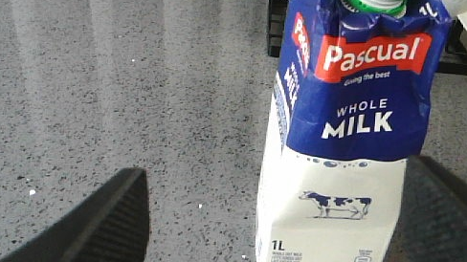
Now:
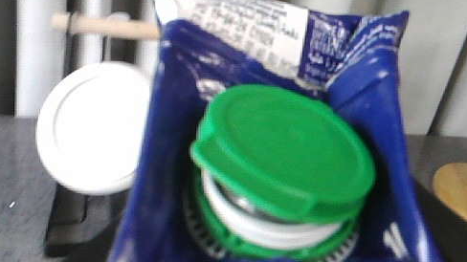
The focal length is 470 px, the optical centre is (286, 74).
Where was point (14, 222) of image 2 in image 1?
[242, 35]
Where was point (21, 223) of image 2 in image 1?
[247, 36]
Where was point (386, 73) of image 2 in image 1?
moved
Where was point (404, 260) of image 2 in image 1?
on the gripper
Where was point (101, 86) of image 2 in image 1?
out of view
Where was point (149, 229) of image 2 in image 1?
on the gripper
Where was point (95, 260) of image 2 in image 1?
on the gripper
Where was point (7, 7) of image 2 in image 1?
out of view
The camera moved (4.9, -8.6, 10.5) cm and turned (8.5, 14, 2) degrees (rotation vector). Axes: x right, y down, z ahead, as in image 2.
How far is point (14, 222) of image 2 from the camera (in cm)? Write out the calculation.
In image 1: (242, 35)
Lens distortion: small
Without the rotation = (242, 35) rotated by (-8.5, -14, -2) degrees = (121, 109)
Parallax in y = 109 - 222 = -113 px
Pixels from centre = 109 - 74 = 35 px
Depth = (focal length × move down - pixels from centre × move ahead) / parallax = (470 × (-8.6) - 35 × 10.5) / (-113) = (-4042 - 367.5) / (-113) = -4409.5 / (-113) = 39.0 cm
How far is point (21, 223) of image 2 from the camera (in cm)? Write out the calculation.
In image 1: (247, 36)
Lens distortion: small
Without the rotation = (247, 36) rotated by (-8.5, -14, -2) degrees = (126, 110)
Parallax in y = 110 - 223 = -113 px
Pixels from centre = 110 - 74 = 36 px
Depth = (focal length × move down - pixels from centre × move ahead) / parallax = (470 × (-8.6) - 36 × 10.5) / (-113) = (-4042 - 378) / (-113) = -4420 / (-113) = 39.1 cm
